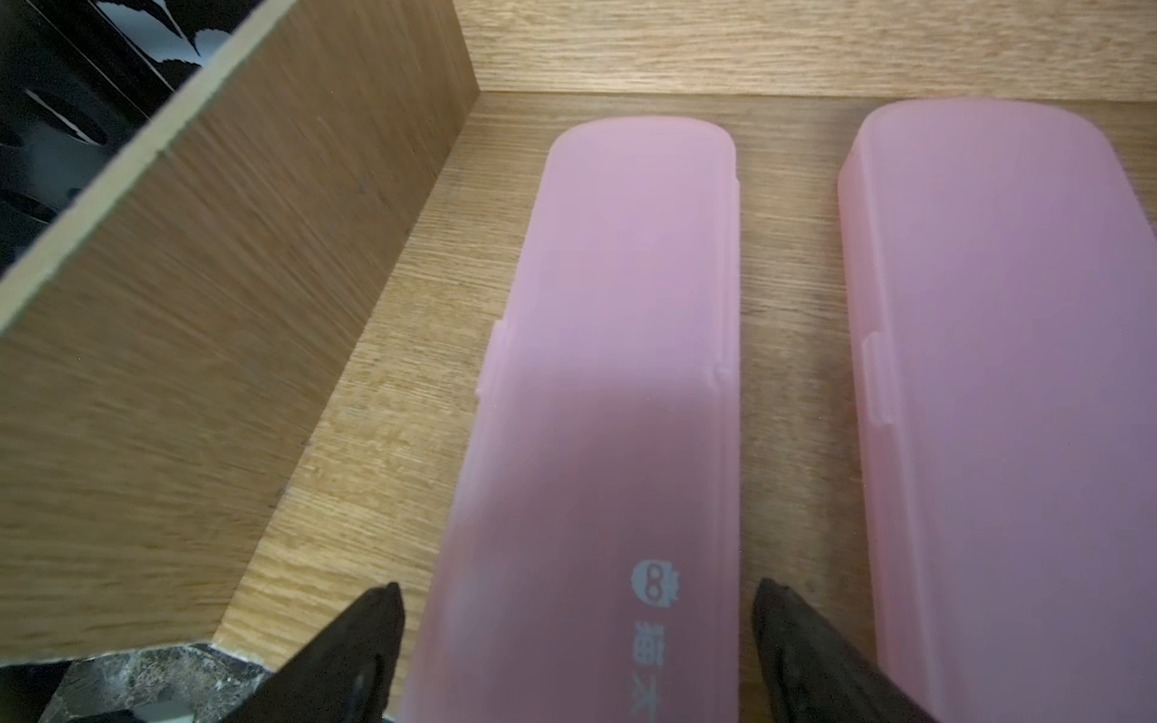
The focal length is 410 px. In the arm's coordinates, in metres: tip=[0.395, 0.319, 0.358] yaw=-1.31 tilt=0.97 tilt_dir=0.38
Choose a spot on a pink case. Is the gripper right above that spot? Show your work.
Pink case: at (596, 435)
Spot straight below the gripper: (575, 598)
Error right in the image ≈ 0.006 m
Error up in the image ≈ 0.036 m
Image right, in the arm's axes = (cos(yaw), sin(yaw)) = (cos(-1.31), sin(-1.31)) = (0.258, -0.966)
Image up, in the arm's axes = (-sin(yaw), cos(yaw)) = (0.966, 0.258)
Move = error right * image right + error up * image up = 0.006 * (0.258, -0.966) + 0.036 * (0.966, 0.258) = (0.036, 0.003) m
Target = tip + move = (0.395, 0.319) + (0.036, 0.003) = (0.431, 0.322) m
Length of the move = sqrt(0.036^2 + 0.003^2) = 0.036 m
Lined up (within 0.02 m)? 0.036 >= 0.02, so no
